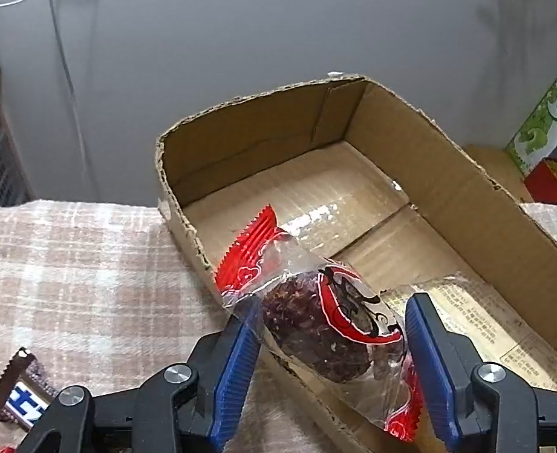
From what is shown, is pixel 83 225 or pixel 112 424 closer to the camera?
pixel 112 424

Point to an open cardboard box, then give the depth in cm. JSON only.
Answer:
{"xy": [499, 198], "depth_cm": 20.3}

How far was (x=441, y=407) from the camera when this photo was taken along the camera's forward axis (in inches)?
2.81

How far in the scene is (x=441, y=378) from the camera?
2.95 inches

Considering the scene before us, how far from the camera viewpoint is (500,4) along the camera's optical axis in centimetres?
46.8

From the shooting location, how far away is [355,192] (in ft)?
0.827

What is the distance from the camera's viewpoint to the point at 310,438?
162 millimetres

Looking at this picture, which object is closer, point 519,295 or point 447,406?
point 447,406

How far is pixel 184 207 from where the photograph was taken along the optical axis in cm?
22.0

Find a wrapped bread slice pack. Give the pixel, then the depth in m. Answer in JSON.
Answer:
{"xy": [487, 325], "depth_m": 0.153}

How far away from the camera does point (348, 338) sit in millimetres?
99

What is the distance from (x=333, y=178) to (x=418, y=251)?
77 millimetres

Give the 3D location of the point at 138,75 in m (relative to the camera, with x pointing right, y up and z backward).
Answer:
(-0.231, 0.234, -0.531)

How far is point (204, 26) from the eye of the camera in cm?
48.3

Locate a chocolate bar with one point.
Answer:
[22,395]

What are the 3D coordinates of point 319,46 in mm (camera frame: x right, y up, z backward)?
(58, 280, -532)

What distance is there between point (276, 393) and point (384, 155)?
180 mm

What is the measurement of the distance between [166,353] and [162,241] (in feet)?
0.215

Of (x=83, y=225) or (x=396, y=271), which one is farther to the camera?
(x=396, y=271)

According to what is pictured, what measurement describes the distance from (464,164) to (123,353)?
0.746ft
